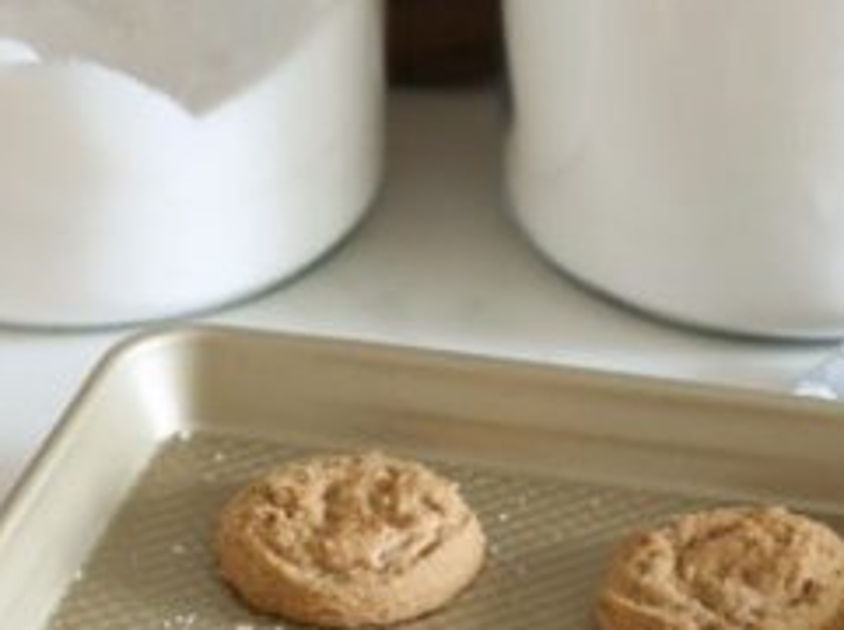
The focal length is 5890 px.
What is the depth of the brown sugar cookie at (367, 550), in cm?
150.9
